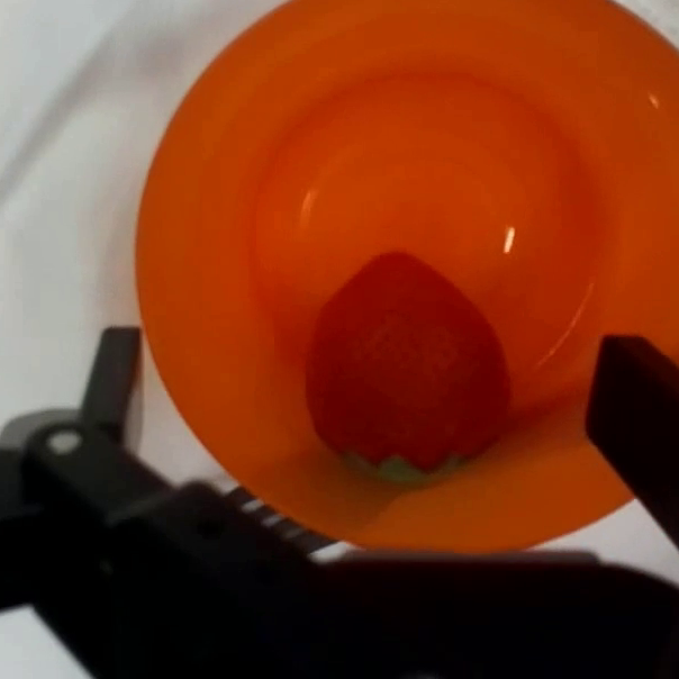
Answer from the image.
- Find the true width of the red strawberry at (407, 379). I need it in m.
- About 0.046 m.
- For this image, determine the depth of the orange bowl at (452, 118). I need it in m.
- It's 0.186 m away.
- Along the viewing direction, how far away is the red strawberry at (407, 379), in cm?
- Maybe 17.4 cm.
